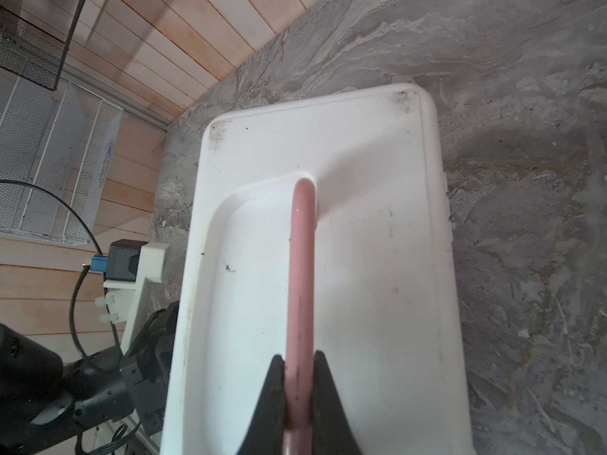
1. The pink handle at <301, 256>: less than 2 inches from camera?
No
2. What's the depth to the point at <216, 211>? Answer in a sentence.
The point at <216, 211> lies at roughly 14.1 centimeters from the camera.
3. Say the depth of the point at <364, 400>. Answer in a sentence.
The camera is separated from the point at <364, 400> by 10.3 centimeters.
